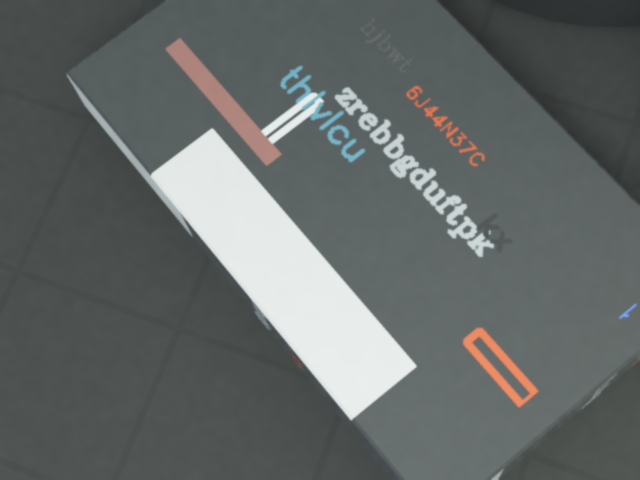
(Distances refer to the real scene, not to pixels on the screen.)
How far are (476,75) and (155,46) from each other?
0.288 ft

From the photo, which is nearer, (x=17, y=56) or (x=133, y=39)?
(x=133, y=39)

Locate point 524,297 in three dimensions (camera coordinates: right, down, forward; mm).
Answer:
(51, 14, 296)

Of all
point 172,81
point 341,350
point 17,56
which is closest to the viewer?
point 341,350

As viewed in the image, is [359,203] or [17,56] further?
[17,56]

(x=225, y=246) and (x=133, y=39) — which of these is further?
(x=133, y=39)

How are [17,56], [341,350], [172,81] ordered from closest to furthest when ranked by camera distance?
[341,350] → [172,81] → [17,56]

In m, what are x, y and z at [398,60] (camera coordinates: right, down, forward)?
(0.021, -0.048, 0.320)

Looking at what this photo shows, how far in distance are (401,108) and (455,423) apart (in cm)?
8.5

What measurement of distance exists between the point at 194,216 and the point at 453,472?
3.65 inches

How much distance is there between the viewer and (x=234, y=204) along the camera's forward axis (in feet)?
1.015

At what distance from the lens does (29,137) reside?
13.59 inches

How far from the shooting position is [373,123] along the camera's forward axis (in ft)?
1.031

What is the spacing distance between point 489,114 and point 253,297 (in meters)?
0.079

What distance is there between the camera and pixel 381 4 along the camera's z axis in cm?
32.6

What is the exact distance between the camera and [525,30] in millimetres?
345

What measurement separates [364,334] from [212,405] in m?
0.049

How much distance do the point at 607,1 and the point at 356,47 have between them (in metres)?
0.070

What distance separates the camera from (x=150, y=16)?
329 mm

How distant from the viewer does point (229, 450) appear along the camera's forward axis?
312 mm

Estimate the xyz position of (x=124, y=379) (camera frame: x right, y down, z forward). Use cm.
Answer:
(-5.3, 3.7, 32.0)

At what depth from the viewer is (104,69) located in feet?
1.066

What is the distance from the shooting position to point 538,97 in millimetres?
338
